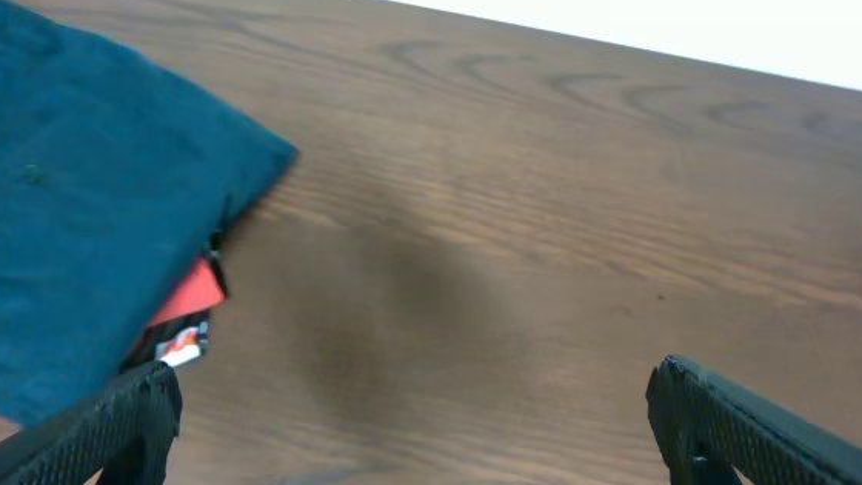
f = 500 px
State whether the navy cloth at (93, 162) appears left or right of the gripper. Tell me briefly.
Left for the navy cloth.

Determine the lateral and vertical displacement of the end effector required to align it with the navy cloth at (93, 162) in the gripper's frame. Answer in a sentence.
Go 22.0 cm left and 4.8 cm down.

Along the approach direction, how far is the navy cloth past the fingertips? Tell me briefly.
24.6 cm forward.

